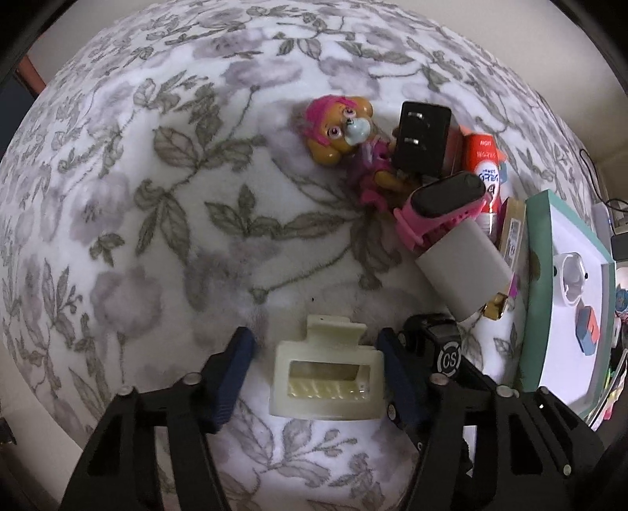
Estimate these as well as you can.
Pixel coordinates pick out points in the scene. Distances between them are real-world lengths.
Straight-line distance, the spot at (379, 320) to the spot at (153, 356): 5.2 in.
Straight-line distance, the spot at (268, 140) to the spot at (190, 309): 4.3 in.
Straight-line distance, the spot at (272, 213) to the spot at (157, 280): 3.0 in.
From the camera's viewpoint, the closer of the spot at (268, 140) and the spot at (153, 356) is the spot at (153, 356).
